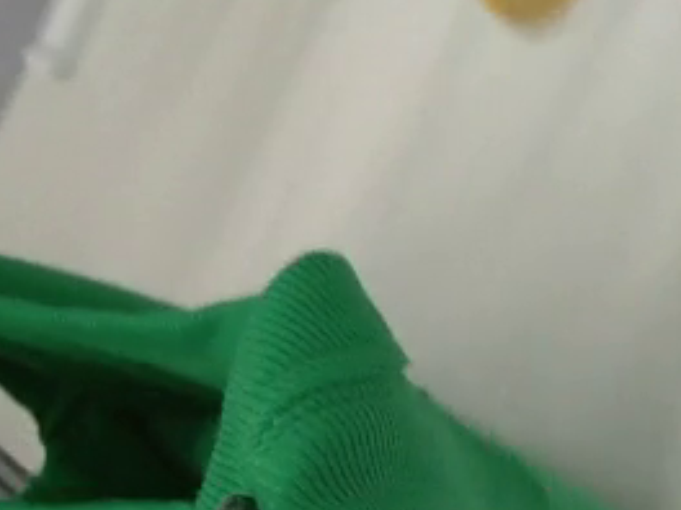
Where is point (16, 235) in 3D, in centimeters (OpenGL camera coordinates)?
(-24.2, 1.4, -75.3)

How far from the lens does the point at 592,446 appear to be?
18.42 inches

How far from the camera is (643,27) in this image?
0.527 meters

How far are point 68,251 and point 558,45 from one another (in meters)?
0.365

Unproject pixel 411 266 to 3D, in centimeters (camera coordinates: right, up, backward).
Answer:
(3.8, -0.7, -55.5)

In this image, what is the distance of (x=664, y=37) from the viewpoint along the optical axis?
0.520 metres

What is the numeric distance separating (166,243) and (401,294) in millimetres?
187

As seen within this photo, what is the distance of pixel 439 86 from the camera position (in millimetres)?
584

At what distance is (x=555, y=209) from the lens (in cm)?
51.9

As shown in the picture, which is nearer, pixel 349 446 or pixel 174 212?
pixel 349 446

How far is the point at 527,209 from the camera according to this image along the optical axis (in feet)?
1.734

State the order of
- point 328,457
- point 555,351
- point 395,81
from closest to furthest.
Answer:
point 328,457
point 555,351
point 395,81

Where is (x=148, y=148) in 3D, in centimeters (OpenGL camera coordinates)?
(-13.2, 7.2, -70.3)

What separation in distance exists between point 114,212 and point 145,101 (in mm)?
82

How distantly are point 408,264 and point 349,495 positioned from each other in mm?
431

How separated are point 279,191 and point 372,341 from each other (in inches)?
18.87

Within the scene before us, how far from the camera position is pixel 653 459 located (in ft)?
1.480

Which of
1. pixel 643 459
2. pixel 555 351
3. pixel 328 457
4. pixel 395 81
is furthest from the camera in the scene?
pixel 395 81

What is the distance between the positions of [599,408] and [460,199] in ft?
0.461

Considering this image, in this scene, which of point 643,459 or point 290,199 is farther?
point 290,199

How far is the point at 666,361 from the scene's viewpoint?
1.521 ft

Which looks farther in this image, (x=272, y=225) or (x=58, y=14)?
(x=58, y=14)

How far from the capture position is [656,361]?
466 mm
